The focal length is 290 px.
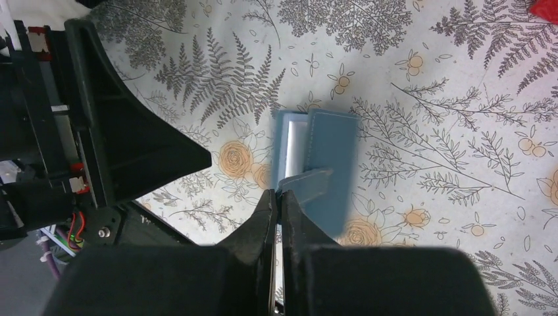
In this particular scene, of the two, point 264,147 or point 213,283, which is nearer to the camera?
point 213,283

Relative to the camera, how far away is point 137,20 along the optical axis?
1.070ft

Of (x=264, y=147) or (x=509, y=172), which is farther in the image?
(x=264, y=147)

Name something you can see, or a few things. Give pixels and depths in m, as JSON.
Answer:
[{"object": "holder", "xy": [316, 165], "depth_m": 0.202}]

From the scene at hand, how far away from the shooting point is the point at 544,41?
20.8cm

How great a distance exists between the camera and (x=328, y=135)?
213 mm

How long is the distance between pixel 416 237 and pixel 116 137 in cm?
24.7

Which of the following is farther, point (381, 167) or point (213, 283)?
point (381, 167)

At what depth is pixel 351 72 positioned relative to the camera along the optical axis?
0.255m

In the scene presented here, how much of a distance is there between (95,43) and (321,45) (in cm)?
18.4

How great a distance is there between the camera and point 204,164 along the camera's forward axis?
21.9cm

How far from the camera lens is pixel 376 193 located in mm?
259

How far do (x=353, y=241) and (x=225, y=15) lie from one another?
25.9cm

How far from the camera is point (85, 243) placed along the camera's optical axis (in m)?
0.388

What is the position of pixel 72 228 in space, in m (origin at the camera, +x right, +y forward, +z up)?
(-0.285, 0.383, -0.091)

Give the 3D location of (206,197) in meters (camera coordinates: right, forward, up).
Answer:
(-0.085, 0.320, -0.041)

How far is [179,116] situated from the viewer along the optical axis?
321 millimetres

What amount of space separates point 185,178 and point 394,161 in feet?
0.737
